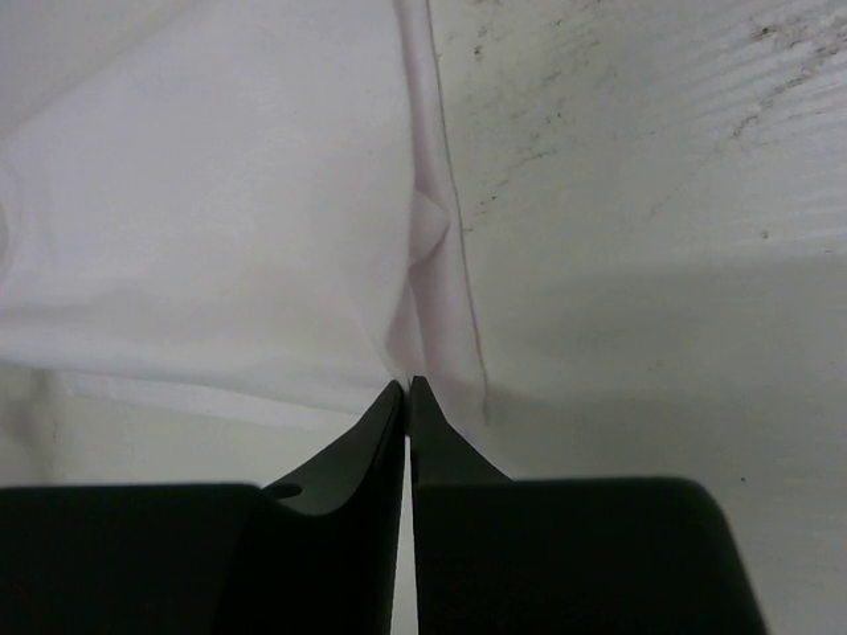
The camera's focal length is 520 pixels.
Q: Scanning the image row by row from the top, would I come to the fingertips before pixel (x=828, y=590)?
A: Yes.
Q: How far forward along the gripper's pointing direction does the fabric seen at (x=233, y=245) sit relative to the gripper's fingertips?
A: Still 89 mm.
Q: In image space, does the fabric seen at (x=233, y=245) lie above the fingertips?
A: Yes.
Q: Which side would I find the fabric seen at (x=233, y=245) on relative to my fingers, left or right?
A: Pretty sure it's left.
